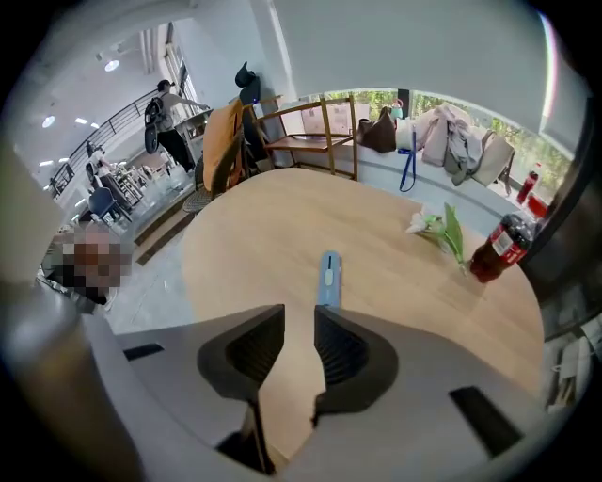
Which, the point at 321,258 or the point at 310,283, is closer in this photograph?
the point at 310,283

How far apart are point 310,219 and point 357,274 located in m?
0.157

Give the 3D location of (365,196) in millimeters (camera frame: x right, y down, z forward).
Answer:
(161, -104, 332)

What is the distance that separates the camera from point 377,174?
0.833 meters

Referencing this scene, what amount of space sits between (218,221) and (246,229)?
0.128 m

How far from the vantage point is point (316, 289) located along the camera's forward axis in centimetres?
21.1

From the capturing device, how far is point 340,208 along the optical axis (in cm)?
32.0

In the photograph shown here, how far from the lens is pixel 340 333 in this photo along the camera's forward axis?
74 millimetres

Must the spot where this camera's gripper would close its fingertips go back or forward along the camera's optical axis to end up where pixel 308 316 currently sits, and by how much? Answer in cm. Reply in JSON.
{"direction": "forward", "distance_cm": 7.9}

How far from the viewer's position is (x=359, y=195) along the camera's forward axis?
338mm

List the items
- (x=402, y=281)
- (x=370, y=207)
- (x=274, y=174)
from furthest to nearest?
(x=274, y=174)
(x=370, y=207)
(x=402, y=281)

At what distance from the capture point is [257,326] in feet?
0.225

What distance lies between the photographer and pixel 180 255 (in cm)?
33.1

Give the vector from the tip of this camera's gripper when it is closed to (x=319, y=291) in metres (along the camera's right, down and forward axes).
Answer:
(0.033, 0.024, 0.089)

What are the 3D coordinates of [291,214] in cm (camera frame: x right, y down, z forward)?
(-2.5, -5.7, 34.2)

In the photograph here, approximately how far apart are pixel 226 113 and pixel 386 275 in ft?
2.892

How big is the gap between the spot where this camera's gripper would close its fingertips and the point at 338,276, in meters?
0.120

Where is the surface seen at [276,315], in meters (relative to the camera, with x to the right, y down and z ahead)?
(-0.017, 0.052, 0.086)

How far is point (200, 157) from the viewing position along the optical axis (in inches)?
31.31

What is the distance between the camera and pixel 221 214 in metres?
0.418

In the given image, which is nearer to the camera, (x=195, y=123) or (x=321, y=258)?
(x=321, y=258)

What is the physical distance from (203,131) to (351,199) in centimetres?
248.4

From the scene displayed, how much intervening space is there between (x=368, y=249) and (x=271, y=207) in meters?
0.266

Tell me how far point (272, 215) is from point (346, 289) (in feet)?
0.819

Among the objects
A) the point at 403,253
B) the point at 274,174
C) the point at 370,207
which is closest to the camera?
the point at 403,253

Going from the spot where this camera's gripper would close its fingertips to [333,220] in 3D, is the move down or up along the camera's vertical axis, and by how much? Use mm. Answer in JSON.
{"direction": "up", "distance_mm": 89}

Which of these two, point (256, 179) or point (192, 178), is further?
point (192, 178)
